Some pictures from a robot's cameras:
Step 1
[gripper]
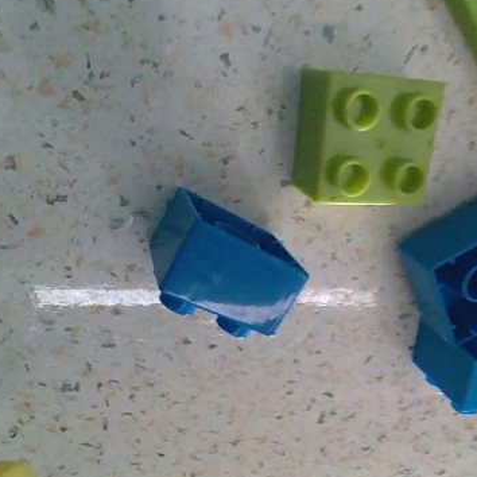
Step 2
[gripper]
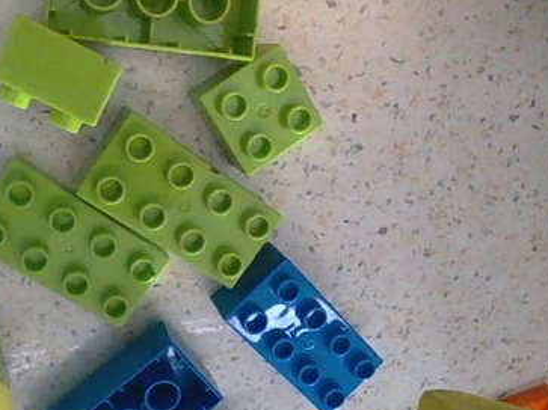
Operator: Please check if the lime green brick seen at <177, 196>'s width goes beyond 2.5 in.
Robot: no
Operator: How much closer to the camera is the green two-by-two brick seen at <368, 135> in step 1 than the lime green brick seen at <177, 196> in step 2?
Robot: 2.4 in
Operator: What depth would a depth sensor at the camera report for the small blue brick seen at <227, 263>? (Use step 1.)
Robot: approximately 4.7 in
